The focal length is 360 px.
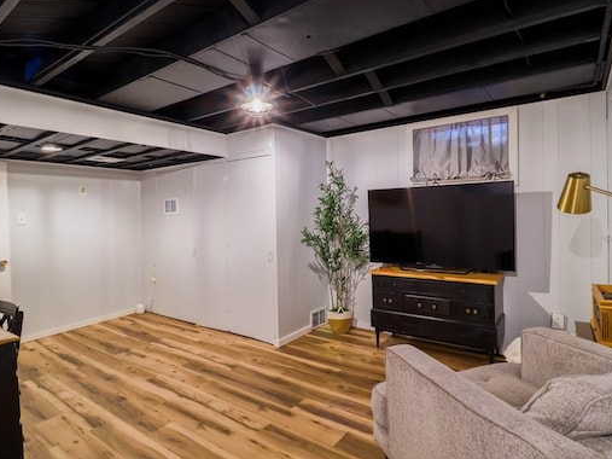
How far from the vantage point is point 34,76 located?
2278mm

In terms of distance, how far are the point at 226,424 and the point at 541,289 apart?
2.88 metres

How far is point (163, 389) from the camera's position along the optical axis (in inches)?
115

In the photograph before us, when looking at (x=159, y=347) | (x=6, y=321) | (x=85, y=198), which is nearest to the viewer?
(x=6, y=321)

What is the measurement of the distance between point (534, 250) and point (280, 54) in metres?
2.78

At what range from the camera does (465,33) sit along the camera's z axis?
197 centimetres

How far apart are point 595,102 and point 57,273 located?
5.95 metres

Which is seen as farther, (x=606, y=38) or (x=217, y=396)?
(x=217, y=396)

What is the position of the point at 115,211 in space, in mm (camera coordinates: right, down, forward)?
(-2784, -256, 5102)

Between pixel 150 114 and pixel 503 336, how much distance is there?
12.6ft

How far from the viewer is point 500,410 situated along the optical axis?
117cm

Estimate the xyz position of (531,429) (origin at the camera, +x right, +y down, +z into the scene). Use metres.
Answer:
(0.64, 0.57, 1.05)

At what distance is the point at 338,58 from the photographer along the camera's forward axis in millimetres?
2356

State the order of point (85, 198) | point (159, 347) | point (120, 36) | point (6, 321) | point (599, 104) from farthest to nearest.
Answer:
1. point (85, 198)
2. point (159, 347)
3. point (599, 104)
4. point (6, 321)
5. point (120, 36)

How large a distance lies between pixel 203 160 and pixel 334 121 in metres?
1.71

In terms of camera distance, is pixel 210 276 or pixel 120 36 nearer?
pixel 120 36

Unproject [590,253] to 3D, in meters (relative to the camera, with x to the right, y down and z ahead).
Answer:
(2.35, 0.19, 3.08)

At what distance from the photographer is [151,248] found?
5.27 m

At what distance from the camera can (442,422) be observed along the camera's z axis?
4.42 feet

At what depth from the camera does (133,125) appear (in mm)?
3079

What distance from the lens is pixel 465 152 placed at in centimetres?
352

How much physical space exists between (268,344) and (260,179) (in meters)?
1.80

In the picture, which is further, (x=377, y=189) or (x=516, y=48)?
(x=377, y=189)
